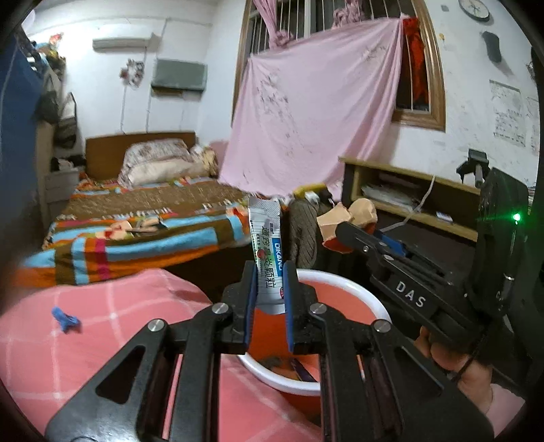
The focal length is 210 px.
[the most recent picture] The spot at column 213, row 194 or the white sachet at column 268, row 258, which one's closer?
The white sachet at column 268, row 258.
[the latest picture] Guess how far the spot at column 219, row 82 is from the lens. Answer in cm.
198.8 cm.
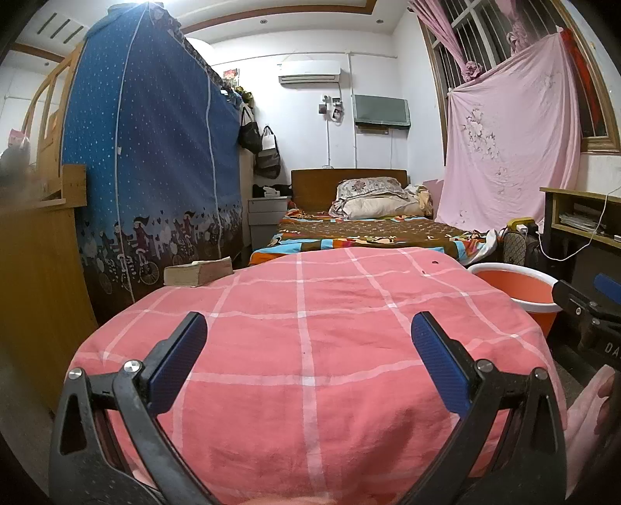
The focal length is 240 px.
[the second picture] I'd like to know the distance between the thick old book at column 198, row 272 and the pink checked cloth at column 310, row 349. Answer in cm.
26.0 cm.
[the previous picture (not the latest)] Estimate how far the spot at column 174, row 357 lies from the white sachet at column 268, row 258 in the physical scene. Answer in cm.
7.8 cm.
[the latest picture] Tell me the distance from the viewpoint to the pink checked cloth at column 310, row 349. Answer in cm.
20.3 cm.
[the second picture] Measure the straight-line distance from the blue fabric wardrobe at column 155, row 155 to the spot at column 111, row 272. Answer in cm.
49.8 cm.
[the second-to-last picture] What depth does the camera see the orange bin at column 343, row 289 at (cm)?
39.2 cm.
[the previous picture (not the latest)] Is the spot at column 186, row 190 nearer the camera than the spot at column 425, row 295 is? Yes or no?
No.
